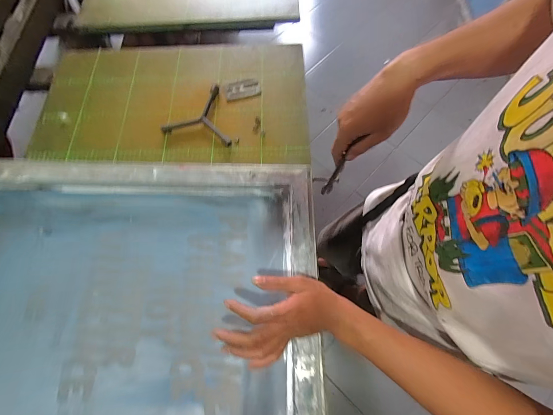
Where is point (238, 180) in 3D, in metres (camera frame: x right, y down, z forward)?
(-0.069, -0.050, 0.486)

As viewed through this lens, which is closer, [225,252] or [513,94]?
[513,94]

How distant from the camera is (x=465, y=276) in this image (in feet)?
0.856

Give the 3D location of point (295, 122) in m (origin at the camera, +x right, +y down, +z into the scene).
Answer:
(0.041, -0.183, 0.573)

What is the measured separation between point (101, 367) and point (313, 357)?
0.314m

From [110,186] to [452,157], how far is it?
0.542 m

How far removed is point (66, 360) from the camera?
398 millimetres

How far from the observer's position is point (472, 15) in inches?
81.86

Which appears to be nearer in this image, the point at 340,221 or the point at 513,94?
the point at 513,94

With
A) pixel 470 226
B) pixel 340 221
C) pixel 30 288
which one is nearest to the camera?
pixel 470 226

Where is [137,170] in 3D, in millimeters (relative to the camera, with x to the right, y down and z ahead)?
(-251, -67, 481)

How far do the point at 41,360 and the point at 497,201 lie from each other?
61.0cm

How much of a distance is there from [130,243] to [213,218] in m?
0.147

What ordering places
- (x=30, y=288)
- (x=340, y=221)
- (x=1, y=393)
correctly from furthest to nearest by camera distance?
(x=340, y=221)
(x=30, y=288)
(x=1, y=393)

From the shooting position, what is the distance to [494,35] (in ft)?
1.000

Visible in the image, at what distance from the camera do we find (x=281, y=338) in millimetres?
354

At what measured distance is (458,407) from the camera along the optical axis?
28.2 centimetres

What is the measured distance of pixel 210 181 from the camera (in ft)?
1.597

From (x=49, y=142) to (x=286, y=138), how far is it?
0.510 meters

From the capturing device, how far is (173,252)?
1.494ft

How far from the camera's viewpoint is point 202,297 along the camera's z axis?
0.436 meters

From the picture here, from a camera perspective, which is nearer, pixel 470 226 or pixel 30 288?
pixel 470 226

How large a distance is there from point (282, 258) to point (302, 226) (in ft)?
0.214
